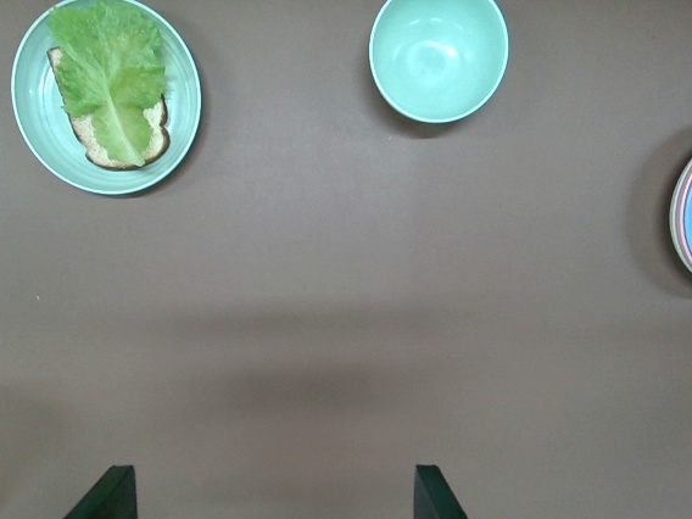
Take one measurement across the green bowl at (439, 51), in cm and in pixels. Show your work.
Physical size ≈ 13.2 cm
Edges: (369, 61), (507, 61)
Size in pixels = 507 − 369 = 138 px
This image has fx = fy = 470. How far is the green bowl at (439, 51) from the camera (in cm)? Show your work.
Depth = focal length × physical size / size in pixels = 470 × 13.2 / 138 = 45.0 cm
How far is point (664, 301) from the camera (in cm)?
54.1
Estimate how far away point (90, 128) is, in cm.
50.0
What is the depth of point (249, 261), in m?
0.54
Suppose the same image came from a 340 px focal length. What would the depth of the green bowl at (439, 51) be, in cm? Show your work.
Depth = focal length × physical size / size in pixels = 340 × 13.2 / 138 = 32.5 cm
